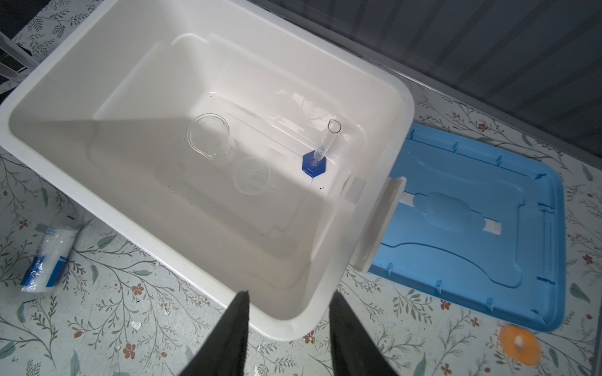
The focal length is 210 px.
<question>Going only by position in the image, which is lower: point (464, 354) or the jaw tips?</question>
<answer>Point (464, 354) is lower in the image.</answer>
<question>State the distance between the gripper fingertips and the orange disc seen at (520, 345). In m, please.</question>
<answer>The orange disc seen at (520, 345) is 0.402 m away.</answer>
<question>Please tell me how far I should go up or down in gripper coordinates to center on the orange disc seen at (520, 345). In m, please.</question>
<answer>The TCP, moving up or down in the gripper's frame to center on the orange disc seen at (520, 345), needs to go 0.227 m down.</answer>
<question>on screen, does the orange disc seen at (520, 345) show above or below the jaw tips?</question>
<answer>In the photo, the orange disc seen at (520, 345) is below the jaw tips.</answer>
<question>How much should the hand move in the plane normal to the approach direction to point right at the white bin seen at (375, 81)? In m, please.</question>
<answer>The sideways and vertical offset from the gripper's axis to the white bin seen at (375, 81) is 0.085 m right and 0.078 m up.</answer>
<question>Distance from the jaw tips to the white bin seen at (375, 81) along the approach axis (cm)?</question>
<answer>About 16.1 cm along the axis.</answer>
